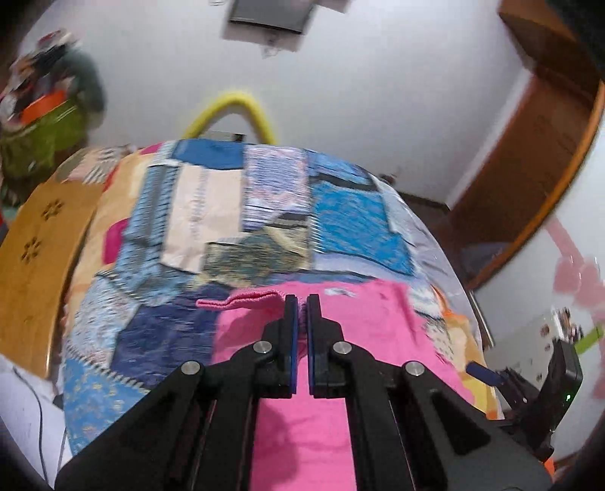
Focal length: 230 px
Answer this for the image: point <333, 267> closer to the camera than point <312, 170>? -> yes
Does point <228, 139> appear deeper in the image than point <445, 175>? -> no
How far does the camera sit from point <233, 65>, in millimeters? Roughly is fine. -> 924 mm
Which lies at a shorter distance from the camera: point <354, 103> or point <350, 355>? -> point <350, 355>
